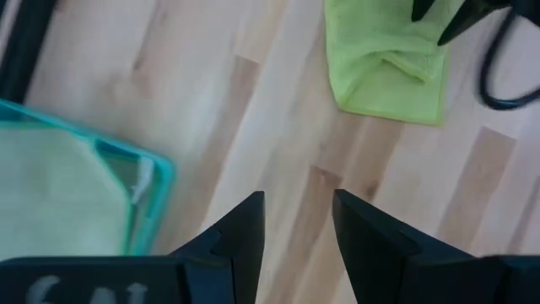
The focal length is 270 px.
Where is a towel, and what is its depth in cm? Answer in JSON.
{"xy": [388, 72], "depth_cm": 30.8}
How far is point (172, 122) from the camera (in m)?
0.301
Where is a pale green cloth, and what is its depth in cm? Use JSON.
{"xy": [51, 190], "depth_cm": 28.5}
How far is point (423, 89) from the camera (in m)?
0.311
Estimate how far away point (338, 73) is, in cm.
30.6
